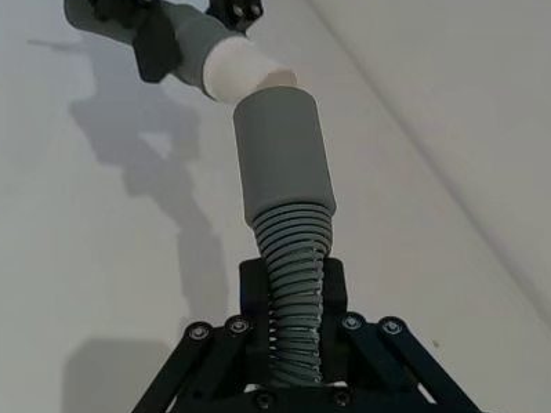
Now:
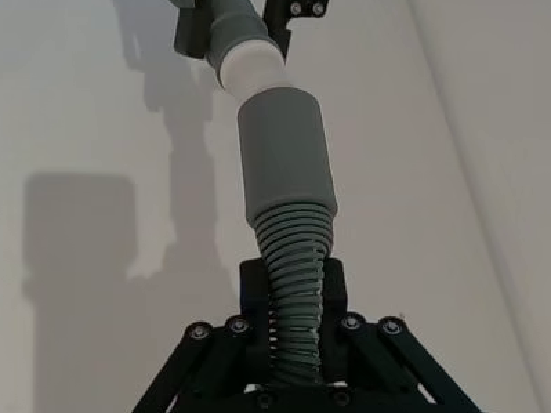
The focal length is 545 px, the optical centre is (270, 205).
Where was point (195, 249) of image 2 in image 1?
[214, 317]
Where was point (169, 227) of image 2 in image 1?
[184, 303]
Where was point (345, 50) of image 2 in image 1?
hidden
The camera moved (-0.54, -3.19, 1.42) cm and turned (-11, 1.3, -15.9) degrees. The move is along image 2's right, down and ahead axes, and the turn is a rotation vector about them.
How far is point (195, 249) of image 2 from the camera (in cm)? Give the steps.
Match in image 1: (214, 317)
Lens distortion: small
With the camera's turn undone = (214, 317) rotated by (11, -1.3, 15.9) degrees = (189, 191)
Disparity in y = 191 - 249 = -58 px
Pixels from centre = 191 - 205 = -14 px
Depth = (focal length * move down - pixels from centre * move ahead) / disparity = (545 * (-3.19) - (-14) * 1.42) / (-58) = (-1738.55 - (-19.88)) / (-58) = -1718.67 / (-58) = 29.6 cm
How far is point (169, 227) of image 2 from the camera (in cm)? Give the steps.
Match in image 1: (184, 303)
Lens distortion: small
With the camera's turn undone = (184, 303) rotated by (11, -1.3, 15.9) degrees = (163, 170)
Disparity in y = 170 - 227 = -57 px
Pixels from centre = 170 - 205 = -35 px
Depth = (focal length * move down - pixels from centre * move ahead) / disparity = (545 * (-3.19) - (-35) * 1.42) / (-57) = (-1738.55 - (-49.7)) / (-57) = -1688.85 / (-57) = 29.6 cm
